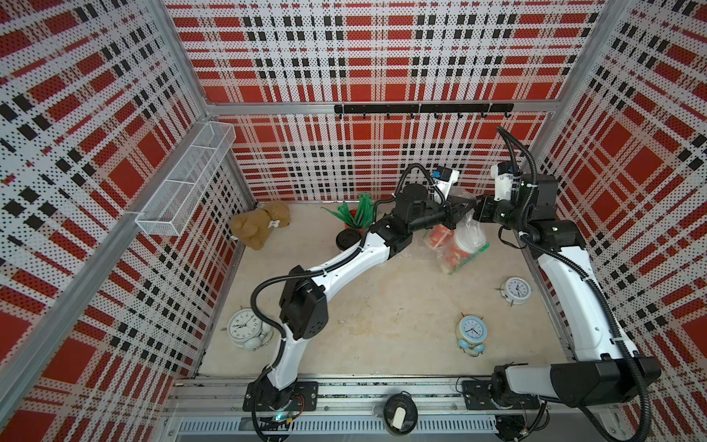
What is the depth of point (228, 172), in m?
1.091
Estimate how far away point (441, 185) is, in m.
0.642
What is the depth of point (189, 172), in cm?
79.5
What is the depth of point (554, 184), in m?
0.506
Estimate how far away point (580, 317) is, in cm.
42.5
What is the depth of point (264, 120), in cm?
97.0
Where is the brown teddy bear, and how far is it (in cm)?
(253, 227), 98.5 cm
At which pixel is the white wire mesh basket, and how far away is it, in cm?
(174, 202), 71.6 cm
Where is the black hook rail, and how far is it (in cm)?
(483, 108), 89.3 cm
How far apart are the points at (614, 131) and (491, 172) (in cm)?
41.5
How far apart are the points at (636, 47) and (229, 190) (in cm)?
133.8
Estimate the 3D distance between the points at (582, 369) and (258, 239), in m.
1.002
